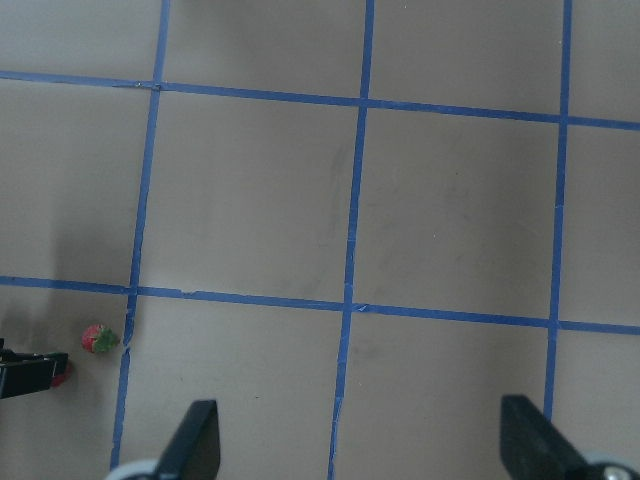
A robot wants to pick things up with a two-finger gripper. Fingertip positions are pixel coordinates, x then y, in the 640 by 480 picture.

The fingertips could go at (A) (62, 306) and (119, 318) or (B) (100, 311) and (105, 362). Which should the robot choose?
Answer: B

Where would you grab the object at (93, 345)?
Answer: [[95, 315], [109, 358]]

